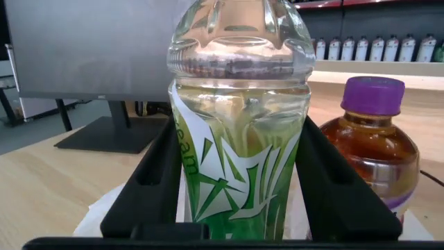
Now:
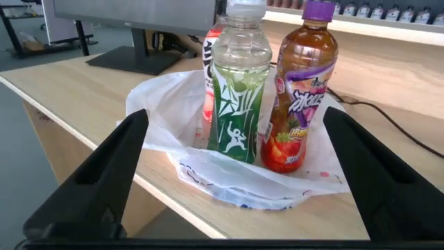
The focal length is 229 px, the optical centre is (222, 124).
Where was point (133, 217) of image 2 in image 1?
out of view
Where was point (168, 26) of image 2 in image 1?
[148, 95]
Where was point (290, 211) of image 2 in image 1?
out of view
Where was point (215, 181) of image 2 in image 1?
out of view
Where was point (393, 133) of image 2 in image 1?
out of view
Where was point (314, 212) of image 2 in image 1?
out of view
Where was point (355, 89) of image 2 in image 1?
hidden
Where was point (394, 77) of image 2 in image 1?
[428, 125]
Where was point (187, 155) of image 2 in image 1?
out of view
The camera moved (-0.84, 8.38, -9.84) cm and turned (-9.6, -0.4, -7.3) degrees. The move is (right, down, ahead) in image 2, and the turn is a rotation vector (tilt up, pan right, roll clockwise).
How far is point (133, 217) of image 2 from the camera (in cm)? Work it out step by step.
In image 1: out of view, so can't triangulate
Depth by eye ~ 114.6 cm
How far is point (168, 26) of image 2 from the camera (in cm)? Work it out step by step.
In image 1: (148, 95)
Lens distortion: small
Without the rotation = (148, 95) rotated by (9.6, 0.4, 7.3) degrees = (154, 45)
Parallax in y = 45 - 26 = 19 px
Pixels from centre = 45 - 124 = -79 px
Depth = (focal length * move down - pixels from centre * move ahead) / parallax = (229 * 8.38 - (-79) * (-9.84)) / 19 = (1919.02 - 777.36) / 19 = 1141.66 / 19 = 60.1 cm
